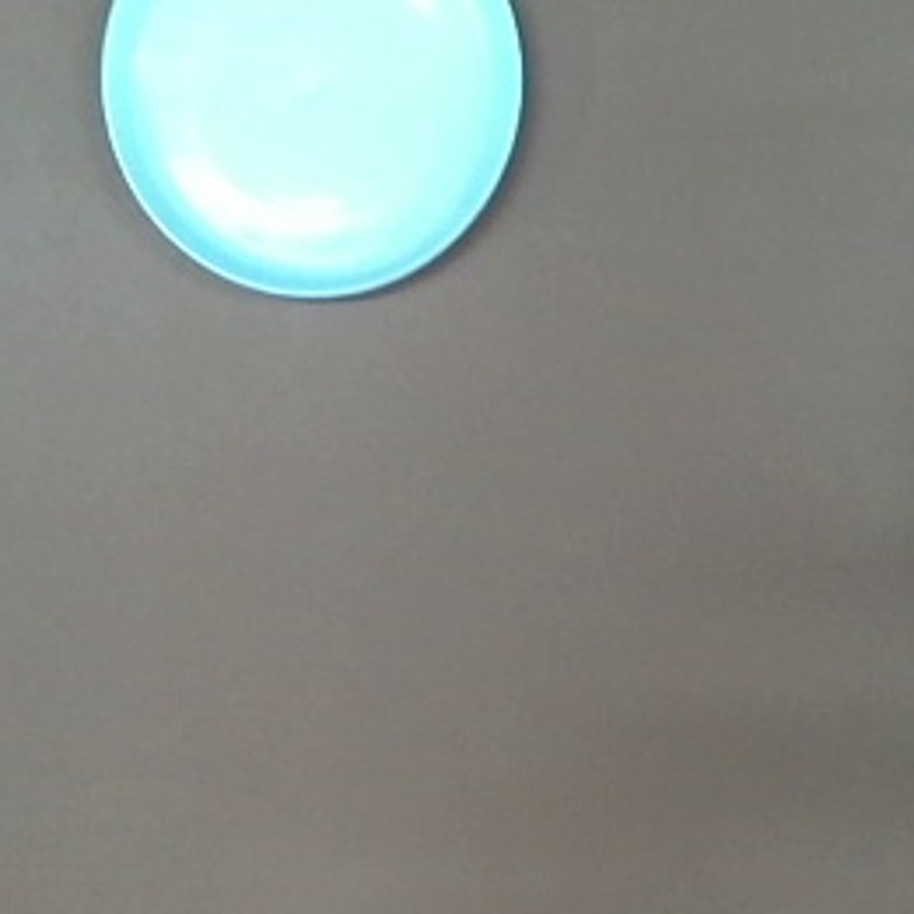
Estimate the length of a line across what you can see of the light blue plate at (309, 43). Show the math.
Real size ≈ 18.5 cm
Opposite edges: (103, 77), (520, 77)
Size in pixels = 520 - 103 = 417 px
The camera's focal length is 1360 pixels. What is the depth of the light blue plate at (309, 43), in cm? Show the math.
Distance from the camera = focal length · real size / size in pixels = 1360 · 18.5 / 417 = 60.3 cm
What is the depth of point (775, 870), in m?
0.666
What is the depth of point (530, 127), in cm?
61.3
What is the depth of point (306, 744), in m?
0.664
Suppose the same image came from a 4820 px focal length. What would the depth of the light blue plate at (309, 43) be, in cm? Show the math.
Distance from the camera = focal length · real size / size in pixels = 4820 · 18.5 / 417 = 213.8 cm
